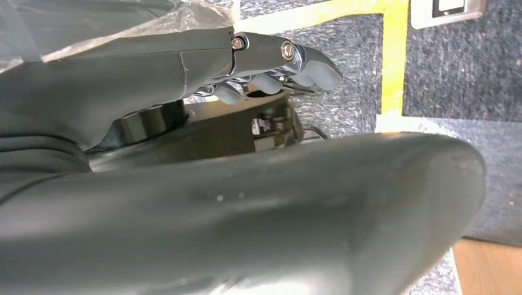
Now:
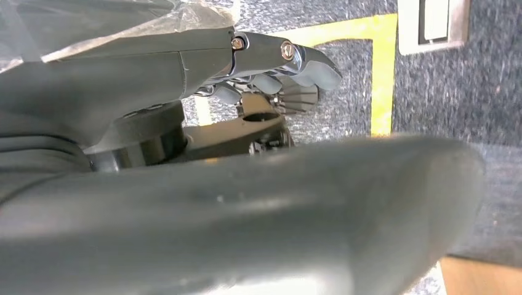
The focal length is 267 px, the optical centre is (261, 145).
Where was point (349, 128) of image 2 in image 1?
[359, 108]
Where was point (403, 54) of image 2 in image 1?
[416, 28]
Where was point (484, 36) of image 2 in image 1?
[505, 5]
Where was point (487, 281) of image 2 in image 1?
[502, 263]
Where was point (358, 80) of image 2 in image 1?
[368, 58]
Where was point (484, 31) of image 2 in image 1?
out of view
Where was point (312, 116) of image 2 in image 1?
[321, 97]
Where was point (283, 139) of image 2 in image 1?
[287, 114]
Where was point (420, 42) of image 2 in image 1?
[434, 15]
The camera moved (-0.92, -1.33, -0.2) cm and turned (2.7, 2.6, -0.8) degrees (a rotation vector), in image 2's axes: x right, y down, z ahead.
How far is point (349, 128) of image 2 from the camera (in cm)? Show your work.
Match in image 1: (359, 108)
Lens distortion: small
Without the rotation = (359, 108) rotated by (-2.7, -2.6, 0.8) degrees = (345, 122)
Parallax in y = 122 − 128 = -6 px, too small to triangulate
Depth by eye ≈ 64.7 cm
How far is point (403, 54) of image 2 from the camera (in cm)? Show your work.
Match in image 1: (416, 28)
Lens distortion: small
Without the rotation = (416, 28) rotated by (-2.7, -2.6, 0.8) degrees = (399, 47)
Parallax in y = 47 − 54 = -7 px, too small to triangulate
Depth by eye ≈ 55.3 cm
